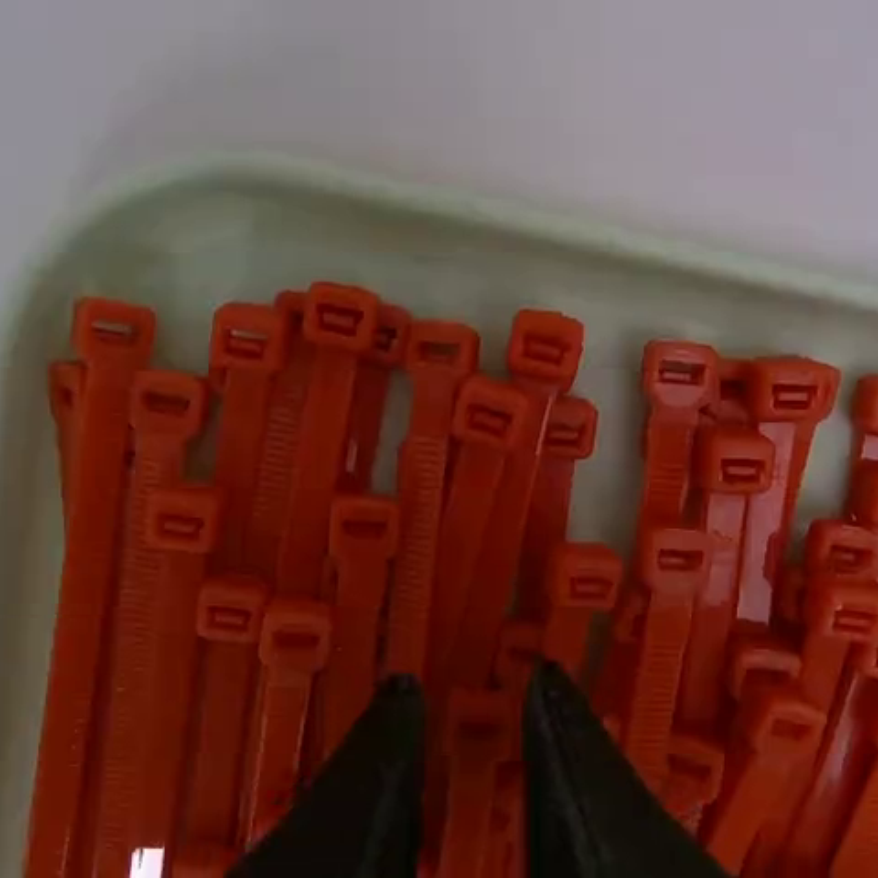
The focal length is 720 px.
remaining stroke from the jaw tips to the tray located at (191,238): 1 inch
left-right and up-down from the gripper's centerline to the tray located at (191,238): left by 2 inches and up by 2 inches
